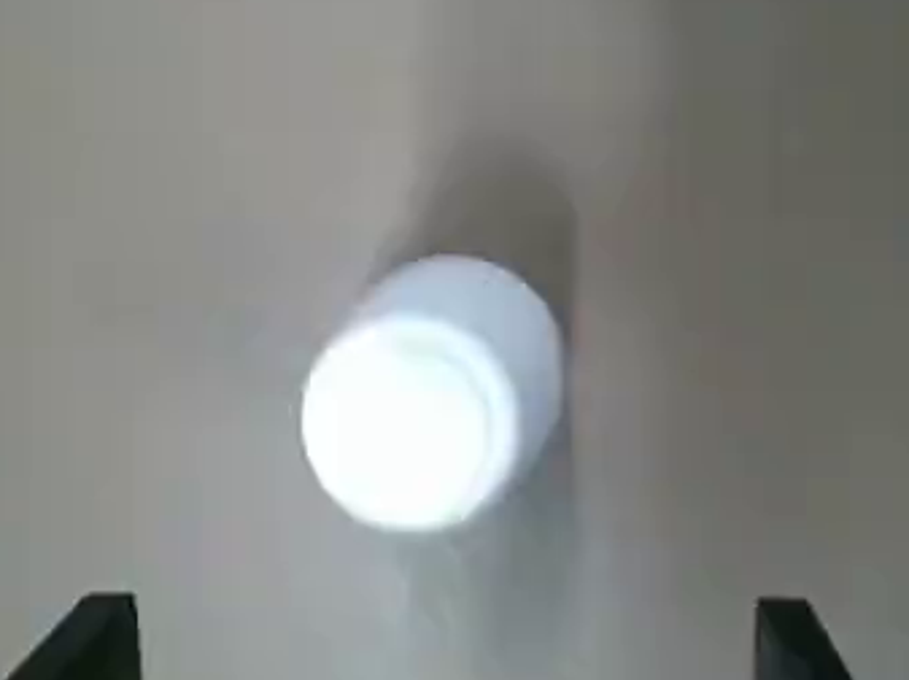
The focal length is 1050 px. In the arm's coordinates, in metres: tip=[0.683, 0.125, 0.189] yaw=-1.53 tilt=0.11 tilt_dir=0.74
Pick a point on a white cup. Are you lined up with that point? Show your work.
White cup: pixel (430, 387)
Where the gripper would land: (514, 462)
Error right in the picture ~ -0.020 m
Error up in the picture ~ 0.020 m
Picture right, in the arm's axes = (cos(yaw), sin(yaw)) = (cos(-1.53), sin(-1.53)) = (0.041, -0.999)
Picture up, in the arm's axes = (-sin(yaw), cos(yaw)) = (0.999, 0.041)
Move = error right * picture right + error up * picture up = -0.020 * (0.041, -0.999) + 0.020 * (0.999, 0.041) = (0.019, 0.021) m
Goal = tip + move = (0.683, 0.125) + (0.019, 0.021) = (0.702, 0.146) m
Length of the move = sqrt(0.019**2 + 0.021**2) = 0.028 m
Lined up (within 0.02 m)? 0.028 >= 0.02, so no
